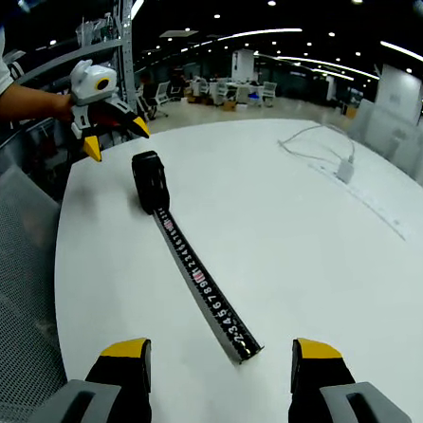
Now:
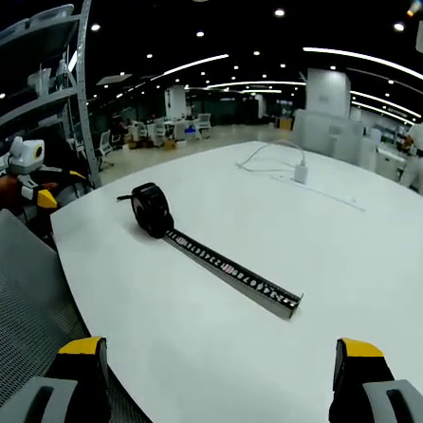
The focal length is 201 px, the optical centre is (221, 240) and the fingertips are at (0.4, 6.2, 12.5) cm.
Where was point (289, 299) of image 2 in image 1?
[247, 343]
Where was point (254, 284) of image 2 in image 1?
[218, 307]
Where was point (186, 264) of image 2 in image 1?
[163, 254]
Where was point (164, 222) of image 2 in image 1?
[159, 197]
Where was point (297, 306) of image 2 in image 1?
[253, 356]
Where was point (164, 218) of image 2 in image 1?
[160, 192]
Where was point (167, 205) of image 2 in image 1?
[164, 178]
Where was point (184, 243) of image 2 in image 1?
[170, 228]
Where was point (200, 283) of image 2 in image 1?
[168, 282]
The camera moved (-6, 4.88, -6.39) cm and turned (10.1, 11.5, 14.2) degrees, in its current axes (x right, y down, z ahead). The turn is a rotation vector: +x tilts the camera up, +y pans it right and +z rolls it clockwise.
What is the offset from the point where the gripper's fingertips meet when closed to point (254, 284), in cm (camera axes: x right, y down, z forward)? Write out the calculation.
Match in image 1: (218, 307)
Lens distortion: small
With the camera's turn undone = (218, 307) rotated by (-10.1, -11.5, -14.2) degrees = (198, 354)
Disparity in y = 354 - 284 = 70 px
Pixels from centre = 354 - 240 = 114 px
Depth = (focal length * move down - pixels from centre * move ahead) / disparity = (201 * 4.88 - 114 * (-6.39)) / 70 = (980.88 - (-728.46)) / 70 = 1709.34 / 70 = 24.4 cm
Right of the camera = (x - centre x) * depth / focal length = (254 - 221) * 24.4 / 201 = 4.0 cm
Down from the camera = (y - centre y) * depth / focal length = (284 - 240) * 24.4 / 201 = 5.3 cm
From the fingertips = (right, down, depth) - fingertips = (4.0, 5.3, 24.4) - (0.4, 6.2, 12.5) = (3.6, -0.9, 11.9) cm
Between the fingers? no
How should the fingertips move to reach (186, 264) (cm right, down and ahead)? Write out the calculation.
Match in image 1: (163, 254)
Lens distortion: small
With the camera's turn undone = (163, 254) rotated by (-10.1, -11.5, -14.2) degrees = (124, 314)
Disparity in x = 124 - 186 = -62 px
Pixels from centre = 124 - 221 = -97 px
Depth = (focal length * move right - pixels from centre * move ahead) / disparity = (201 * (-6) - (-97) * (-6.39)) / (-62) = (-1206 - 619.83) / (-62) = -1825.83 / (-62) = 29.4 cm
Right of the camera = (x - centre x) * depth / focal length = (186 - 221) * 29.4 / 201 = -5.1 cm
Down from the camera = (y - centre y) * depth / focal length = (264 - 240) * 29.4 / 201 = 3.5 cm
From the fingertips = (right, down, depth) - fingertips = (-5.1, 3.5, 29.4) - (0.4, 6.2, 12.5) = (-5.5, -2.7, 16.9) cm
Between the fingers? no
